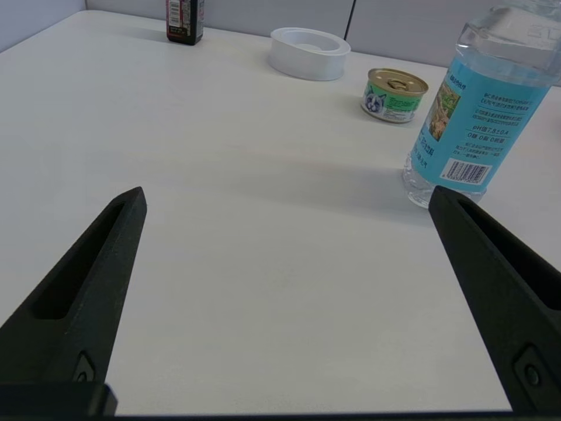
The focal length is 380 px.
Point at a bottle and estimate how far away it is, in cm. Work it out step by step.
Pixel: (514, 53)
Endpoints: (443, 79), (527, 121)
Apparent span = sqrt((527 - 443)^2 + (121 - 79)^2) = 94 px
True span ≈ 6.0 cm
Depth = focal length * true span / apparent span = 380 * 6.0 / 94 = 24.3 cm
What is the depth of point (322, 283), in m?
0.230
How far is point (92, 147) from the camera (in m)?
0.304
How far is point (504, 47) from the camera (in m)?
0.222
